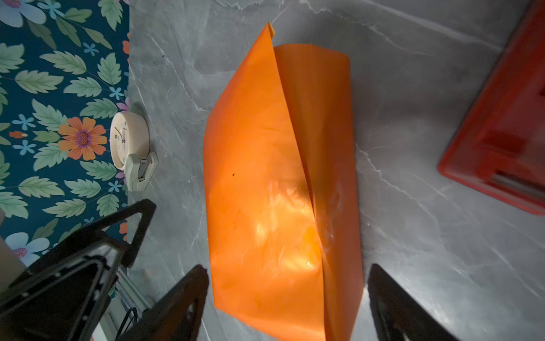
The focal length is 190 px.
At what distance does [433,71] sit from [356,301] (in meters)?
0.184

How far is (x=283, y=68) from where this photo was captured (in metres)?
0.124

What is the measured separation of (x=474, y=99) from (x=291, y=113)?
13.7 centimetres

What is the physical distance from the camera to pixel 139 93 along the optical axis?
472mm

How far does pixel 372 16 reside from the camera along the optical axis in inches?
6.95

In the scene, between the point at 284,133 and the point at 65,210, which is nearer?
the point at 284,133

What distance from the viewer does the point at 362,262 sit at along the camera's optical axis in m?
0.186

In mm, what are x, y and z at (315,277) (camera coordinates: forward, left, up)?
(125, -22, -68)

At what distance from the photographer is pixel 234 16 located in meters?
0.278

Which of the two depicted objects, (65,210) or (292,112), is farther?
(65,210)

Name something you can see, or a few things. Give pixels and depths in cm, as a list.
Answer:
- beige stapler (141, 170): 42.4 cm
- red tape dispenser (501, 132): 9.9 cm
- paper (265, 177): 13.8 cm

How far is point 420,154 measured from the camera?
15.9 centimetres

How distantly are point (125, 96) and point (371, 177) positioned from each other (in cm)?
71.1

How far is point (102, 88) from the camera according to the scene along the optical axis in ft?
1.738

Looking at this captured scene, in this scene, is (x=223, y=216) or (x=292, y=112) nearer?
(x=292, y=112)

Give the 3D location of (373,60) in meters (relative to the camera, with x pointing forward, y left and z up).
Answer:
(0.177, -0.086, 0.091)

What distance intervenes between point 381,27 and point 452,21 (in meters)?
0.050

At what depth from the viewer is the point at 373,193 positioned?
180mm
